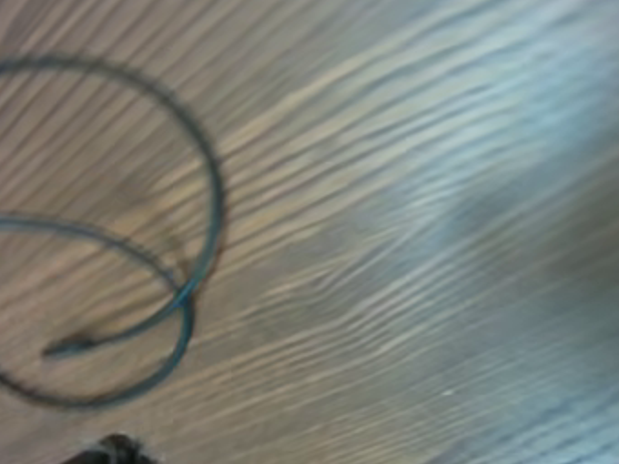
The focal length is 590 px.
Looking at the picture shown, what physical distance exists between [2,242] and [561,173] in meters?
0.281

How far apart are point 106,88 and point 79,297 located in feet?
0.348

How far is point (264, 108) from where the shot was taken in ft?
0.847

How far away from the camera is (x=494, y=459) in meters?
0.241

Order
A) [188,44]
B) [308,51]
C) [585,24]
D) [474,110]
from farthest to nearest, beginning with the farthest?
1. [188,44]
2. [308,51]
3. [474,110]
4. [585,24]

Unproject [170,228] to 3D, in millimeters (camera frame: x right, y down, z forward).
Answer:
(-63, -1, 289)

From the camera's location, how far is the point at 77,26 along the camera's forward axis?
0.291 m

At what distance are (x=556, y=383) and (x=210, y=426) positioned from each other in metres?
0.169

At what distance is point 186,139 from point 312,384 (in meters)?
0.124

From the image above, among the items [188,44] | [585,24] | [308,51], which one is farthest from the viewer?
[188,44]

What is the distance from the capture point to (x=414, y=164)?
0.235 metres

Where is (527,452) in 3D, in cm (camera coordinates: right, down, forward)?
(9.2, 9.3, 23.5)

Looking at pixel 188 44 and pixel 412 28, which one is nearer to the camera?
pixel 412 28

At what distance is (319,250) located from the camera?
25.9cm

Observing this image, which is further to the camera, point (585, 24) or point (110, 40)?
point (110, 40)

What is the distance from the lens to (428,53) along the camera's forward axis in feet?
0.739

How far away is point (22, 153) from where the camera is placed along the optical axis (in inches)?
12.51

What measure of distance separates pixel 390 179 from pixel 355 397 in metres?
0.100

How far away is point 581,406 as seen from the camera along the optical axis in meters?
0.222

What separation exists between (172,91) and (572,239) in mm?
183

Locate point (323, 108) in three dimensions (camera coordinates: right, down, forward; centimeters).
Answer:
(0.7, -5.1, 24.7)

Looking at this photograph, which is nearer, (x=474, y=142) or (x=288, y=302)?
(x=474, y=142)

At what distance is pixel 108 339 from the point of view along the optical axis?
0.316 metres
